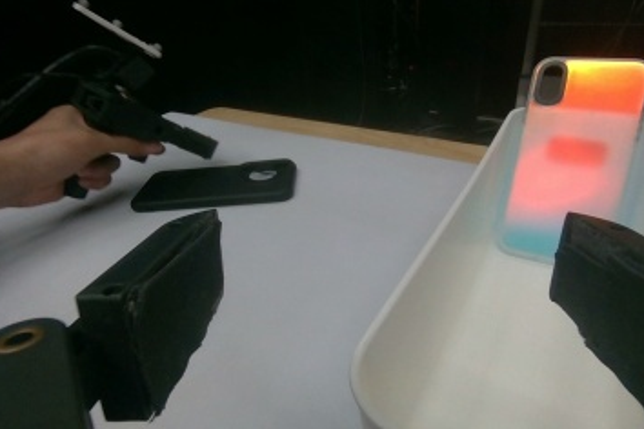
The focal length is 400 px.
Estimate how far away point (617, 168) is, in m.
0.27
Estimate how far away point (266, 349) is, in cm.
24.2
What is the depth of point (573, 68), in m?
0.28
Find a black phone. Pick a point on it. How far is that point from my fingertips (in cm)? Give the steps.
Where the fingertips would meet: at (377, 232), depth ≈ 11.2 cm
Black phone: at (257, 180), depth ≈ 41.2 cm
Ahead = object depth - fingertip depth = 41.2 - 11.2 = 30.0 cm
Right of the fingertips ≈ -10.1 cm
Down from the fingertips ≈ -3.7 cm
Straight-line distance = √(ahead² + right² + down²) = √(30.0² + (-10.1)² + (-3.7)²) = 31.9 cm
